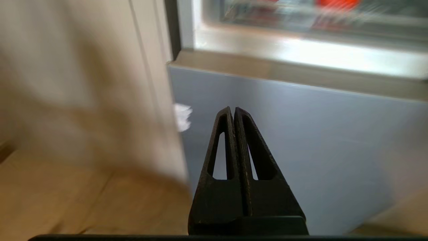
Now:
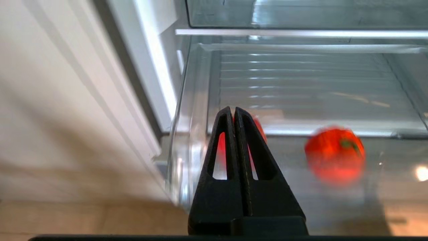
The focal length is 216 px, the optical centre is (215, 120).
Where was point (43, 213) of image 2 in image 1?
[52, 170]
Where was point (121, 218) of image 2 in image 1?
[123, 189]
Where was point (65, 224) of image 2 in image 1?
[69, 184]
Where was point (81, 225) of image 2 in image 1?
[84, 188]
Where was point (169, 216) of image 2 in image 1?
[170, 196]
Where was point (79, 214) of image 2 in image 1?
[84, 177]
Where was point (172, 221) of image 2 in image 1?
[173, 202]
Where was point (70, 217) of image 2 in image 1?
[75, 178]
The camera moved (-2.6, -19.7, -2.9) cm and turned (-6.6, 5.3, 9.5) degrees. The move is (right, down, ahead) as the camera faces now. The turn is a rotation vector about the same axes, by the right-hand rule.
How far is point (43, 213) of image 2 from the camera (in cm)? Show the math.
Same point in image 1: (52, 170)
Lens distortion: small
Corrected for the turn = (52, 170) rotated by (6.6, -5.3, -9.5) degrees = (33, 176)
Disparity in y = 176 - 213 = -37 px
Pixels from centre = 176 - 120 = 56 px
Depth = (focal length · move down - pixels from centre · move ahead) / disparity = (216 · (-19.7) - 56 · (-2.9)) / (-37) = (-4255.2 - (-162.4)) / (-37) = -4092.8 / (-37) = 110.6 cm
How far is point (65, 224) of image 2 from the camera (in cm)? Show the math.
Same point in image 1: (69, 184)
Lens distortion: small
Corrected for the turn = (69, 184) rotated by (6.6, -5.3, -9.5) degrees = (55, 186)
Disparity in y = 186 - 224 = -38 px
Pixels from centre = 186 - 120 = 66 px
Depth = (focal length · move down - pixels from centre · move ahead) / disparity = (216 · (-19.7) - 66 · (-2.9)) / (-38) = (-4255.2 - (-191.4)) / (-38) = -4063.8 / (-38) = 106.9 cm
